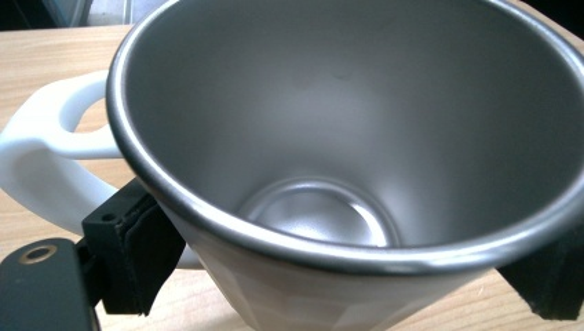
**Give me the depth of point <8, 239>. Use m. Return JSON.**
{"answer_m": 0.202}

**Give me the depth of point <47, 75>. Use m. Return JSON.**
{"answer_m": 0.308}

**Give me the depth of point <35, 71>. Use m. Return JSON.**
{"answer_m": 0.310}

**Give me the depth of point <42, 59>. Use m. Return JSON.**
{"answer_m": 0.321}

